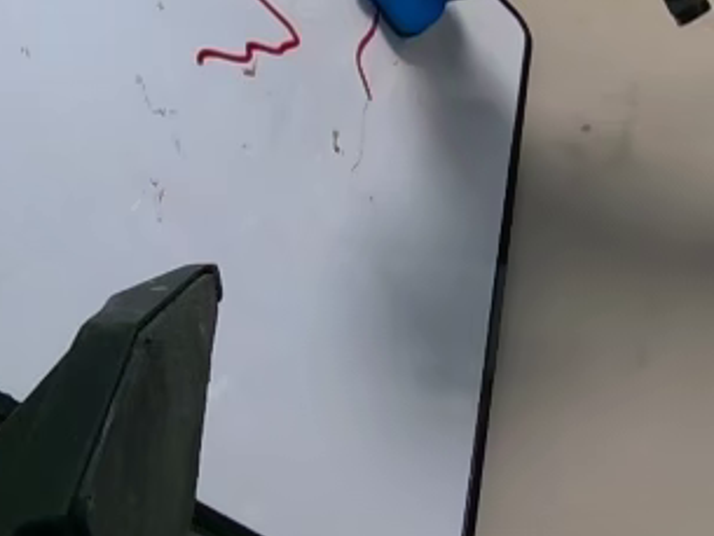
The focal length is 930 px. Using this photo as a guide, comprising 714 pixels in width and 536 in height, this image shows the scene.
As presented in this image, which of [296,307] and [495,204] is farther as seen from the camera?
[495,204]

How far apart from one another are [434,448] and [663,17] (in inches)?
10.82

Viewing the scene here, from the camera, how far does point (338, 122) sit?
0.294 meters

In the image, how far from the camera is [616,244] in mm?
336

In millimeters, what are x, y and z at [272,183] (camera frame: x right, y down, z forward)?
(-23, -24, 261)

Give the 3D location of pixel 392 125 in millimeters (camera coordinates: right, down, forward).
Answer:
(12, -48, 313)

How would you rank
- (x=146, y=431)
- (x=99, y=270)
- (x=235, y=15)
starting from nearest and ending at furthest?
(x=146, y=431)
(x=99, y=270)
(x=235, y=15)

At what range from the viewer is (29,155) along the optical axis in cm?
21.2

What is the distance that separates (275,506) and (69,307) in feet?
0.213

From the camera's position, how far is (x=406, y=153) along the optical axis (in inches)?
12.34

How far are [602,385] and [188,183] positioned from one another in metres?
0.146

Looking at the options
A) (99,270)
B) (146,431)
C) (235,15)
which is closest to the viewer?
(146,431)

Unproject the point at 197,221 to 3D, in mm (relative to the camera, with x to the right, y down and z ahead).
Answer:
(-40, -12, 238)

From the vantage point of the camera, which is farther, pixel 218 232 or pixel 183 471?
pixel 218 232

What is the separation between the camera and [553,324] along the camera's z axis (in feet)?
1.021

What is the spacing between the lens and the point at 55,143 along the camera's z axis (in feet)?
0.712

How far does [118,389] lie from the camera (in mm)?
91

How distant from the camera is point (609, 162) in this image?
36.6 cm

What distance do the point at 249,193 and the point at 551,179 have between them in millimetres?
149

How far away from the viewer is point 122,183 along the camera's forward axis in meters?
0.226

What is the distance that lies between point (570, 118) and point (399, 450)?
0.625 feet

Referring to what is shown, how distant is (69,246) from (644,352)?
188mm

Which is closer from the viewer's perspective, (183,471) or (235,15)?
(183,471)
